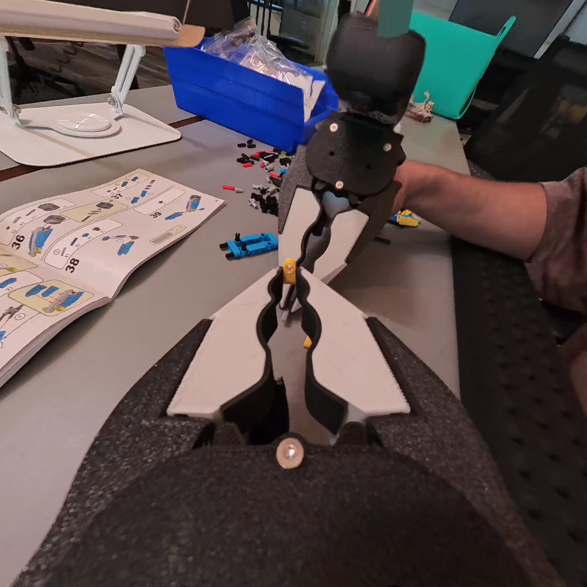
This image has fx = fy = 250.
How far is the blue bin at (241, 92) from where the picture was taken?
0.428 m
Distance of the white stand at (79, 133) from the lens?
0.342 m
Along the viewing direction, how far away is the point at (476, 25)?
4.063 m
I need to know which is nearer the camera, the point at (326, 217) or the point at (501, 82).
the point at (326, 217)
quick q: the point at (55, 262) under 0.1 m from the cam?
no
The point at (8, 158) is how far from the camera?
0.289 m
In the actual world, the point at (501, 82) is how far from the white stand at (79, 133)?
3.410 m
